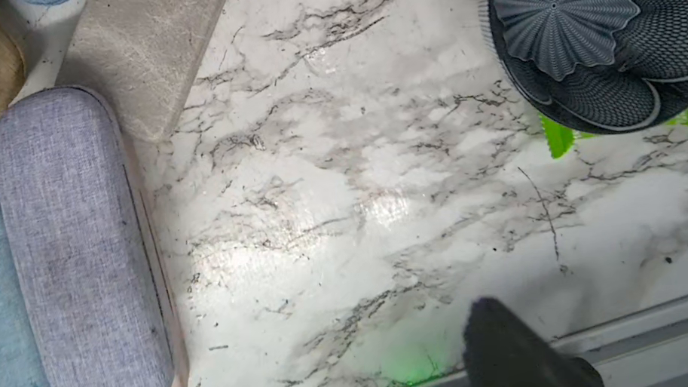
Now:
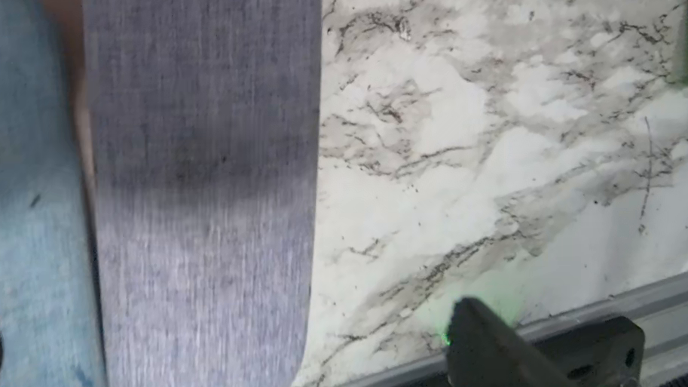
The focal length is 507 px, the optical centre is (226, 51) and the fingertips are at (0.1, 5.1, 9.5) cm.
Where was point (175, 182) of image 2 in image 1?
[48, 272]
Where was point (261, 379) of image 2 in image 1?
out of view
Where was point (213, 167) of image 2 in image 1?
[65, 262]
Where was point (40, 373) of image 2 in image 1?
[13, 386]
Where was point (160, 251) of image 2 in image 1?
[50, 311]
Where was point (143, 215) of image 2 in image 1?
[38, 292]
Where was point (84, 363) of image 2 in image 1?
[38, 381]
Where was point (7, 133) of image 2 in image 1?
out of view
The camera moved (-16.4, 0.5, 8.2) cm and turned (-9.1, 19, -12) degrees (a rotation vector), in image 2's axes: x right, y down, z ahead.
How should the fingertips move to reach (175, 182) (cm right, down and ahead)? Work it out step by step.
Match in image 1: (48, 272)
Lens distortion: small
Corrected for the turn = (48, 272) rotated by (9.1, -19, 12) degrees = (-201, 151)
Shift in x = -201 − 175 = -376 px
Pixels from centre = -201 − 226 = -427 px
Depth = (focal length × move right − pixels from centre × move ahead) / shift = (507 × (-16.4) − (-427) × 8.2) / (-376) = (-8314.8 − (-3501.4)) / (-376) = -4813.4 / (-376) = 12.8 cm
Right of the camera ≈ -1.3 cm
Down from the camera ≈ 3.1 cm
From the fingertips = (right, down, depth) − fingertips = (-1.3, 3.1, 12.8) − (0.1, 5.1, 9.5) = (-1.4, -2.0, 3.3) cm
If I closed now, would that point be between the fingertips? no
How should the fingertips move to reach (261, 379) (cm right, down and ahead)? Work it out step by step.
Match in image 1: out of view, so can't triangulate
Depth by eye ≈ 15.1 cm
Right of the camera ≈ 1.0 cm
Down from the camera ≈ 9.1 cm
From the fingertips = (right, down, depth) − fingertips = (1.0, 9.1, 15.1) − (0.1, 5.1, 9.5) = (0.9, 4.0, 5.6) cm
If I closed now, would that point be between the fingertips? no
